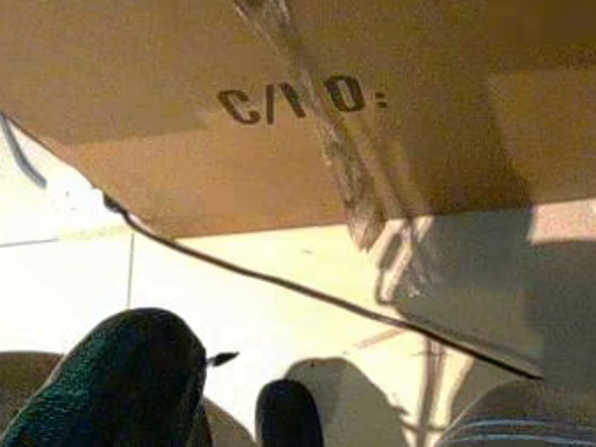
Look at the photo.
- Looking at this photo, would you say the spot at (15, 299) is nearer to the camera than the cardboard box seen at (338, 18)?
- No
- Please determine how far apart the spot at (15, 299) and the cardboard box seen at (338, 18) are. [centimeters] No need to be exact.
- About 50 centimeters apart.
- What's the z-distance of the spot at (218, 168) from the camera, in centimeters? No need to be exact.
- Roughly 62 centimeters.
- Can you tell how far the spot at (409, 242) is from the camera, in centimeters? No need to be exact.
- Roughly 70 centimeters.
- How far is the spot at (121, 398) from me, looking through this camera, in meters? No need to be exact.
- 0.08 meters from the camera.
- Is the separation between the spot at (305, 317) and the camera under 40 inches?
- Yes
